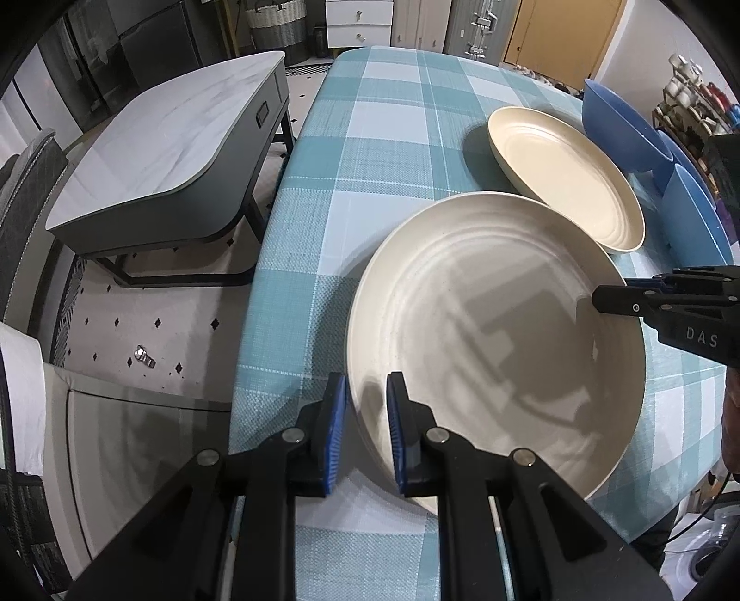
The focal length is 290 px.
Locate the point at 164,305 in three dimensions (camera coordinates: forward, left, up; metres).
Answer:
(0.628, 0.551, 0.006)

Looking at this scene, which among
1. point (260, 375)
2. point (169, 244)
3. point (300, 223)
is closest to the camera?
point (260, 375)

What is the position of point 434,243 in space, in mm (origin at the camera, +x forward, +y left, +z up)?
(162, -40, 38)

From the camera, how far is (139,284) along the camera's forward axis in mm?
634

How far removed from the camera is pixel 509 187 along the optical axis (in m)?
0.210

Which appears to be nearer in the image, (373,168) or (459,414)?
(459,414)

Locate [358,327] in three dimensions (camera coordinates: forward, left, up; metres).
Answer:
(0.132, 0.004, -0.009)

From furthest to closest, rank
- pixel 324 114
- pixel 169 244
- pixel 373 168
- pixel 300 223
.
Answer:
pixel 169 244 → pixel 324 114 → pixel 373 168 → pixel 300 223

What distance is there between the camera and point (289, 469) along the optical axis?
2.58 inches

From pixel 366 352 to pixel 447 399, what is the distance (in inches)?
2.02

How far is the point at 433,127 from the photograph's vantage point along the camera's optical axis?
0.777 ft

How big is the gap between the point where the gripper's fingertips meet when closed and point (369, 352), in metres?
0.014

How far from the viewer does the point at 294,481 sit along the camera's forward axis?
0.205 ft

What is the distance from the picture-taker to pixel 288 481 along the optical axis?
0.059 meters

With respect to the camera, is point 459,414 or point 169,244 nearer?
point 459,414

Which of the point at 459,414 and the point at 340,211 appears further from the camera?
the point at 340,211

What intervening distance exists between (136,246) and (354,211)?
21.50 inches

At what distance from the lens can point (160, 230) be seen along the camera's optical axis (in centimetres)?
40.4

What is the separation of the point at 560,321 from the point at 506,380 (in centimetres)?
5.7

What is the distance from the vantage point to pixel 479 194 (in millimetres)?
156

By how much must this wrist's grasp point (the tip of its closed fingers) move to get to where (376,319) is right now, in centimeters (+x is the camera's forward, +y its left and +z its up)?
(1.1, -0.5, 2.9)

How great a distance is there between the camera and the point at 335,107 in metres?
0.247

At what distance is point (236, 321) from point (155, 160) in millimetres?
406

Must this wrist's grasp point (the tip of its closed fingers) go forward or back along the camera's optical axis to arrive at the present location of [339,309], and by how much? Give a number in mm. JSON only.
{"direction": "forward", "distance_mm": 36}

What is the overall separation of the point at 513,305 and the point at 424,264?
6.2 centimetres

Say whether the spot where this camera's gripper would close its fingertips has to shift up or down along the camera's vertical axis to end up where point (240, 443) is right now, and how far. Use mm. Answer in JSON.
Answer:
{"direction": "down", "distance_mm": 43}

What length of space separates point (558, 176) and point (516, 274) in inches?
6.43
